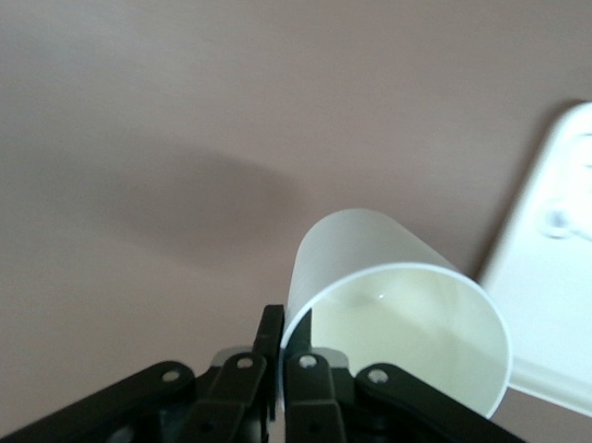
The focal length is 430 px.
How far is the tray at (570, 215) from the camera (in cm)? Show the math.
Physical size: about 23.2 cm
Endpoints: (570, 111), (570, 408)
Size in the image = 408 - 111 = 297 px
Distance from the camera = focal length * physical size / size in the image = 430 * 23.2 / 297 = 33.6 cm
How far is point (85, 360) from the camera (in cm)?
31.0
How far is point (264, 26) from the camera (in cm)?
28.5
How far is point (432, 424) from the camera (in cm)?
9.3
